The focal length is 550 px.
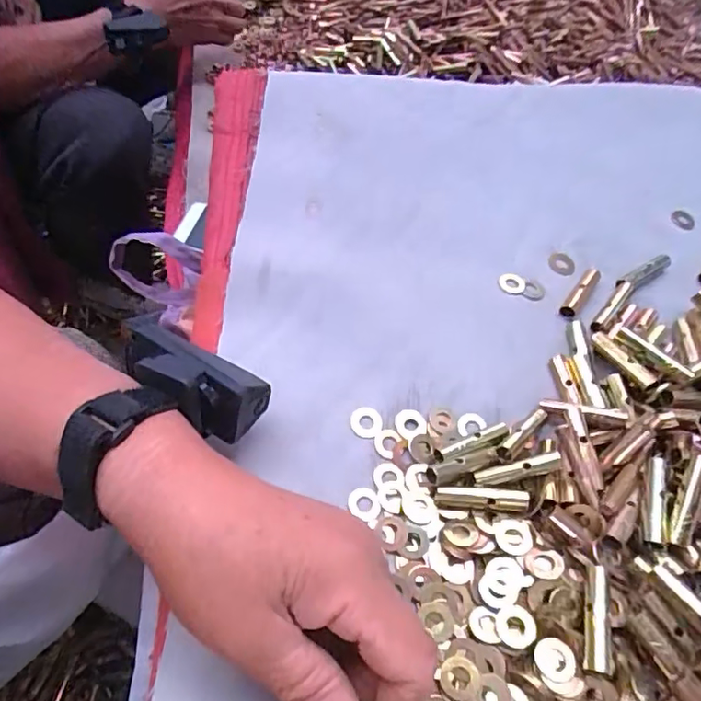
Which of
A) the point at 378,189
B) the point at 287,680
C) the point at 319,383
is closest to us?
the point at 287,680

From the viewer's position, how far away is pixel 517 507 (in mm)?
277

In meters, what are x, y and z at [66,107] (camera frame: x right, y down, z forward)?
(-0.325, -0.277, 0.613)

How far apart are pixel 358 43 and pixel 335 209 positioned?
51.7 cm

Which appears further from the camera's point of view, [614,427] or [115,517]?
[614,427]

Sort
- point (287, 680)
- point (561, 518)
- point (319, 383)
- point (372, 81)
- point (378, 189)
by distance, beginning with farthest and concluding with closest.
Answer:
1. point (372, 81)
2. point (378, 189)
3. point (319, 383)
4. point (561, 518)
5. point (287, 680)

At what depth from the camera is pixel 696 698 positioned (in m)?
0.221

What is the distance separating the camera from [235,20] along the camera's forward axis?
730 mm

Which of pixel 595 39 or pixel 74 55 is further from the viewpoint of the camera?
pixel 595 39

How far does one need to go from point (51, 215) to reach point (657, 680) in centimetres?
75.7

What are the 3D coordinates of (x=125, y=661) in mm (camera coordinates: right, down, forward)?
(-212, 294, 490)

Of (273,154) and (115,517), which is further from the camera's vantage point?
(273,154)

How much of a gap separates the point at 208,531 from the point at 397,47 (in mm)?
763

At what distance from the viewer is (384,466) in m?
0.290

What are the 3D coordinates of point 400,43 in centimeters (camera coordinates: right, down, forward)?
(6.4, -41.2, 77.6)

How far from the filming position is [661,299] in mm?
393

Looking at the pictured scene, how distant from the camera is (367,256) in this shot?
13.90 inches

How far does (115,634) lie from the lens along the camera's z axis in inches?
20.12

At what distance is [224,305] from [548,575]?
0.218 metres

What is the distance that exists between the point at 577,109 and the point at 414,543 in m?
0.368

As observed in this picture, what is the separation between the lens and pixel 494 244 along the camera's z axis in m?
0.376

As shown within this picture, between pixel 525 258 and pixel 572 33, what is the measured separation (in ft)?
1.921

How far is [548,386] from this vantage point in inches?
13.09
